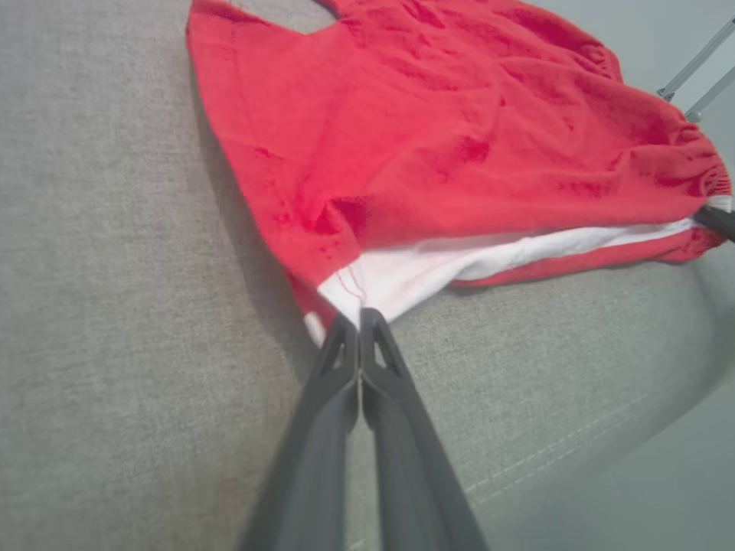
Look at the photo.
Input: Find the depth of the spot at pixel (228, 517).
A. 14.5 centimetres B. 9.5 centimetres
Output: B
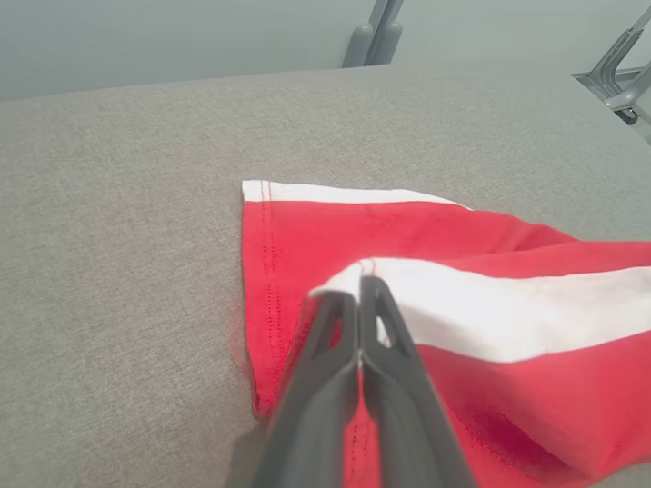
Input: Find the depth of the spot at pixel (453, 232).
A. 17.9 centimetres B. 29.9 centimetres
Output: B
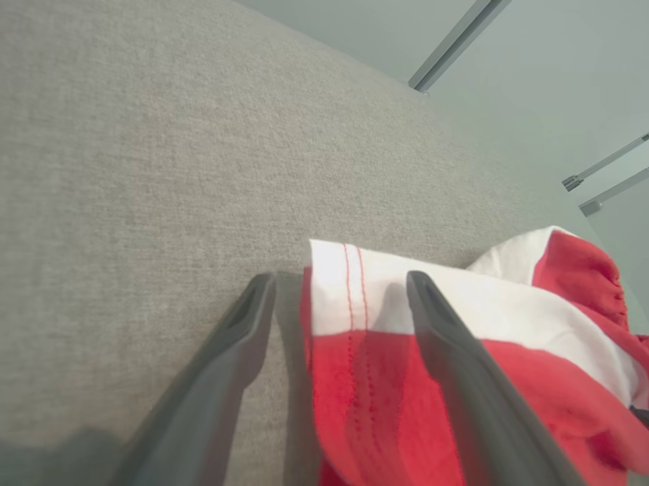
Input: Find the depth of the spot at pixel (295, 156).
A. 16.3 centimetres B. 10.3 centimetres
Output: A
